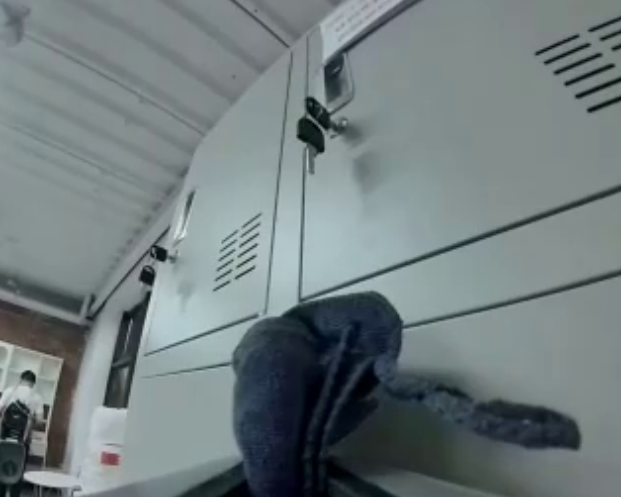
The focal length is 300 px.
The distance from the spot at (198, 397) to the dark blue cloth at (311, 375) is 178 mm.
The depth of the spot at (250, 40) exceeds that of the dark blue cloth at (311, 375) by 1267 mm.
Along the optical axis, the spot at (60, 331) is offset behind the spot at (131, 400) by 2950 mm.
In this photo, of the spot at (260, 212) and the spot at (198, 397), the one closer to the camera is the spot at (198, 397).
